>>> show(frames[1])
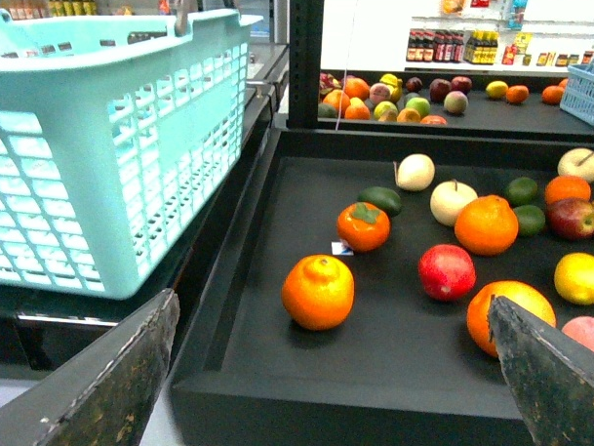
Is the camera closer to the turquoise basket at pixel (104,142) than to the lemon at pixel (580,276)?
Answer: Yep.
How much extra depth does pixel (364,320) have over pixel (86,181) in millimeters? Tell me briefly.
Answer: It's 295 mm farther away.
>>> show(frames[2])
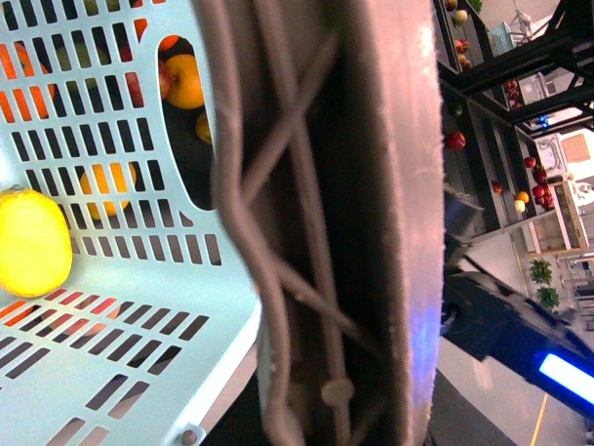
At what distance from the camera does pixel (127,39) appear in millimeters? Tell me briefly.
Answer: Its depth is about 243 mm.
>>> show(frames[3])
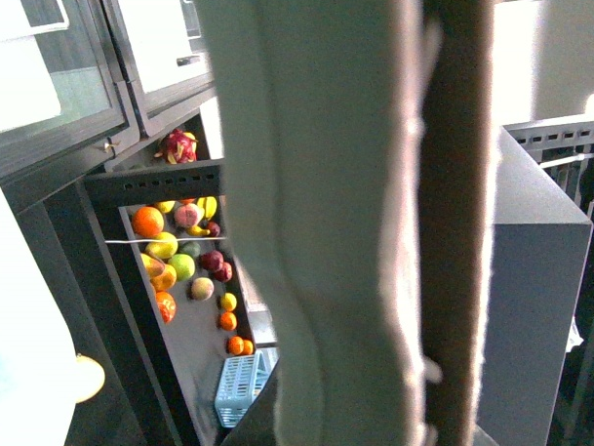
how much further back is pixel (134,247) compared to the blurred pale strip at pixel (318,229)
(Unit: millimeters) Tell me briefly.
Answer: 777 mm farther.
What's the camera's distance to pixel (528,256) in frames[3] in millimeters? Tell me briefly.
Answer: Looks like 267 mm.
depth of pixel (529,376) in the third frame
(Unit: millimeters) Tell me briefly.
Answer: Pixel (529,376) in the third frame sits about 311 mm away.
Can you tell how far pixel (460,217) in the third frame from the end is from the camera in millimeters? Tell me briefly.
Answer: About 691 mm.
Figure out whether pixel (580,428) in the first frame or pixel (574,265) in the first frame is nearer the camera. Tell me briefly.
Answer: Pixel (580,428) in the first frame sits closer.
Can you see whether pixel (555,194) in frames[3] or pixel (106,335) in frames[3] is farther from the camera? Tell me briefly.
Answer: It would be pixel (106,335) in frames[3].
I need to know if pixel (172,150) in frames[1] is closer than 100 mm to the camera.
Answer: Nope.
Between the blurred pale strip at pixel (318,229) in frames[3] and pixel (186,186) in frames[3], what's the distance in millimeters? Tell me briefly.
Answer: Straight line: 677 mm.
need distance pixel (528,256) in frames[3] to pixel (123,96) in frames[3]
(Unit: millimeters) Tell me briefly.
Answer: Estimated: 668 mm.
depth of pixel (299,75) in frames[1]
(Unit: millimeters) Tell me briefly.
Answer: It's 888 mm away.
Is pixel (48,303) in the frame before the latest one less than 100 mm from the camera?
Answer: Nope.
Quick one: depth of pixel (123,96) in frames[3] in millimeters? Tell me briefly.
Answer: 680 mm or so.
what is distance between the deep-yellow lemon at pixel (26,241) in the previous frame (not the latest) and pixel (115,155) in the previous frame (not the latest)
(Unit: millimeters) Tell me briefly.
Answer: Approximately 89 mm.
